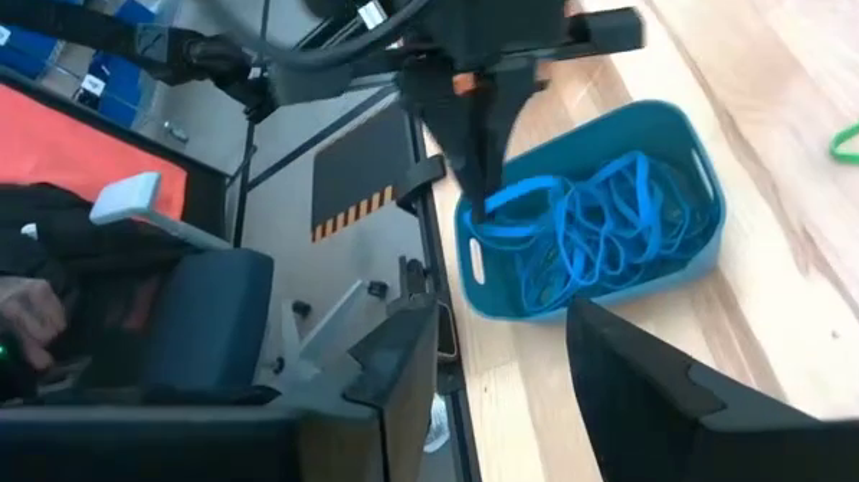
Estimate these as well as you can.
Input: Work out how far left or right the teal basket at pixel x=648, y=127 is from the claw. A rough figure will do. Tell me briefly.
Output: Roughly 99 mm to the right for the teal basket.
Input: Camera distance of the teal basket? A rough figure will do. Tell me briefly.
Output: About 274 mm from the camera.
